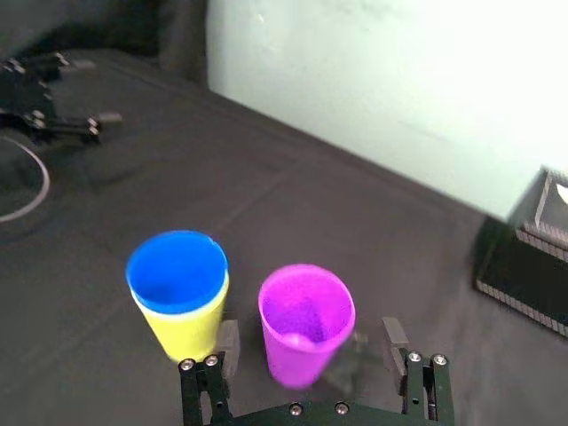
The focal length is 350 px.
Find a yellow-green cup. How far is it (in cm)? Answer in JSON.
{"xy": [178, 271], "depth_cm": 26.4}
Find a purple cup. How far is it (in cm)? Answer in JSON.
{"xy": [306, 308], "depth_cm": 27.8}
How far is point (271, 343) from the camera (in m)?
0.228
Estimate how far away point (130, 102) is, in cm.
59.1
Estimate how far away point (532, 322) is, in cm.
34.3
